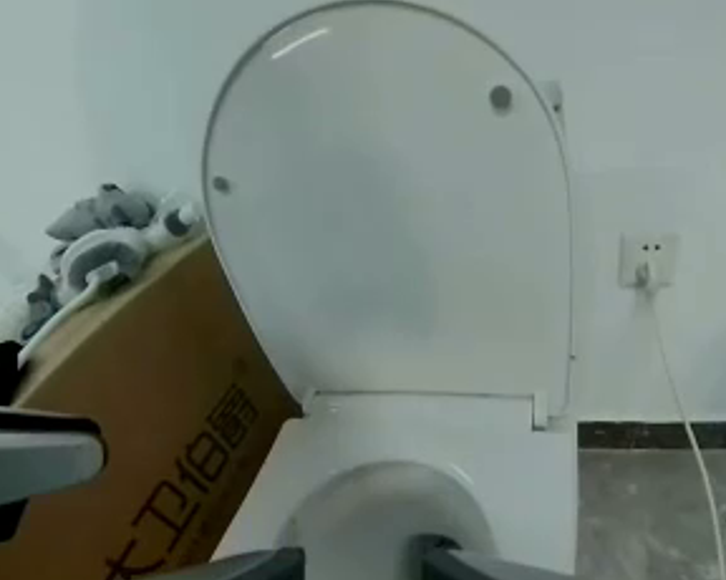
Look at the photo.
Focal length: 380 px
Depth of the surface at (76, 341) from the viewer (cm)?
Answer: Roughly 35.9 cm from the viewpoint.
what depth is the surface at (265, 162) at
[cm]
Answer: The surface at (265, 162) sits about 35.9 cm away.
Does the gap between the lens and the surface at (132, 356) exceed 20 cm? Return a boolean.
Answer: true
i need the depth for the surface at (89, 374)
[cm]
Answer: That's 35.4 cm.
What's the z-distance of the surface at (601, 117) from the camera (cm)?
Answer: I'd estimate 42.7 cm.
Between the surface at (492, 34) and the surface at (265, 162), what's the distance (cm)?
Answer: My estimate is 31.8 cm.
